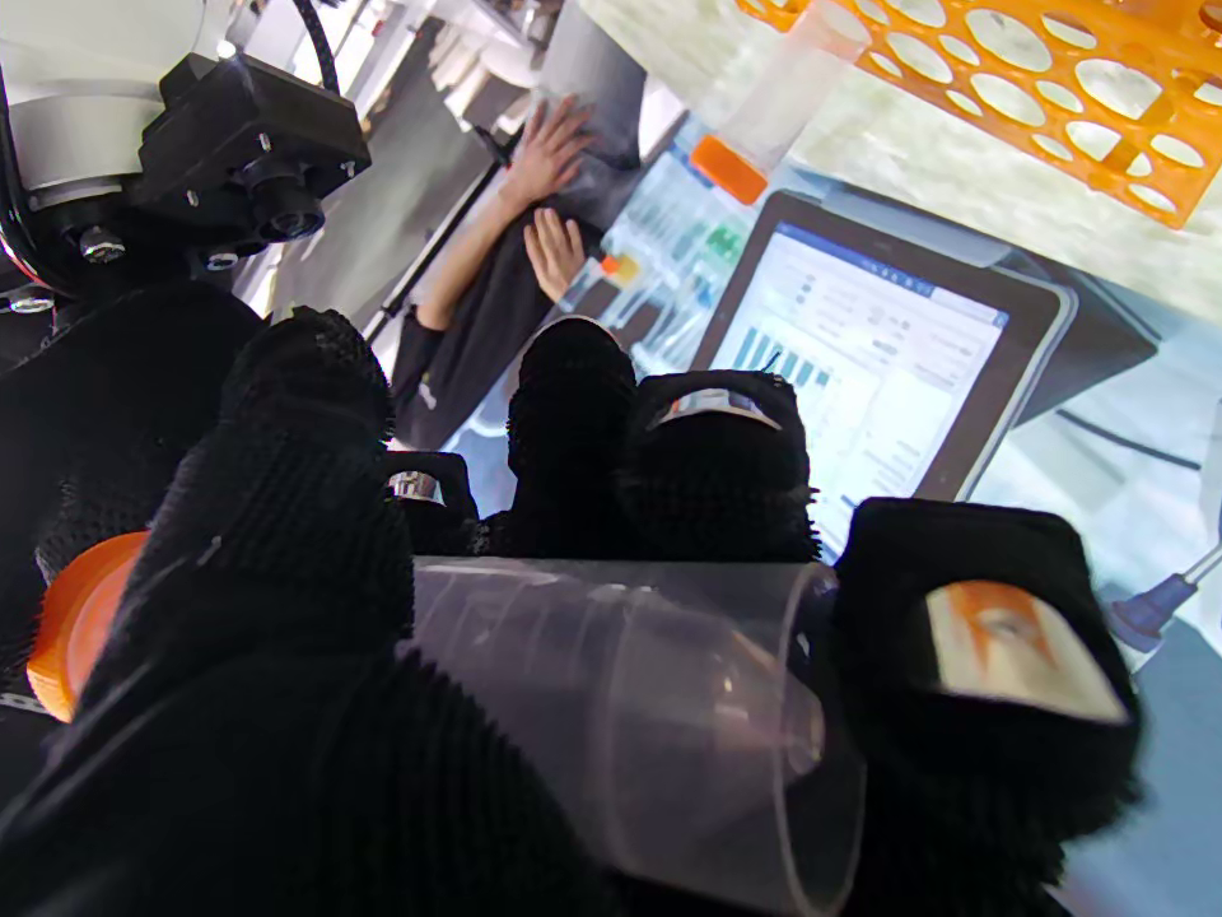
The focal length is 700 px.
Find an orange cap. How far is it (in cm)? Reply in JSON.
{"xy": [719, 163], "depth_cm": 28.2}
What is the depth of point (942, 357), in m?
0.692
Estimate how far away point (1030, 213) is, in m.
0.455
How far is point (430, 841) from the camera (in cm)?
5.1
